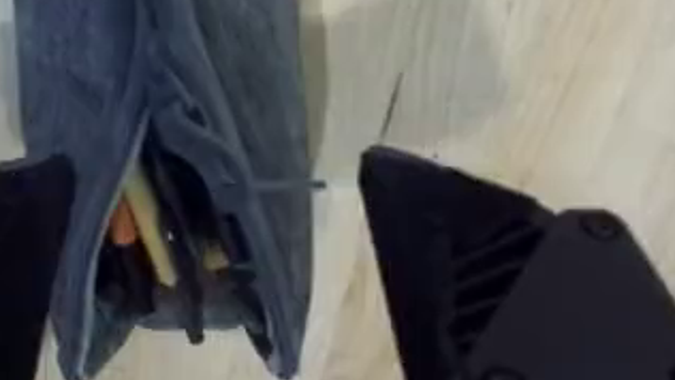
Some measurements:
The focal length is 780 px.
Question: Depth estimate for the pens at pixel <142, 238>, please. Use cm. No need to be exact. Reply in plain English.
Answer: The pens at pixel <142, 238> lies at roughly 28 cm from the camera.

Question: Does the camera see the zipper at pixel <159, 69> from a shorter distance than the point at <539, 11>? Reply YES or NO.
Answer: YES.

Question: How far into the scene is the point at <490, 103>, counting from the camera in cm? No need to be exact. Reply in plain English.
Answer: In camera coordinates, the point at <490, 103> has a depth of 32 cm.

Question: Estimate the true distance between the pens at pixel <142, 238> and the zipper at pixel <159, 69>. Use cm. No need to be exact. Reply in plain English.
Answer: The pens at pixel <142, 238> and the zipper at pixel <159, 69> are 10 cm apart.

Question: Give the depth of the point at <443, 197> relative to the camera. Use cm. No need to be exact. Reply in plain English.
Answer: The point at <443, 197> sits 17 cm from the camera.

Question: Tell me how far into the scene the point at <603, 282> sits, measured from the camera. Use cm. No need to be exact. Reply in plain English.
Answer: The estimated depth of the point at <603, 282> from the camera is 14 cm.

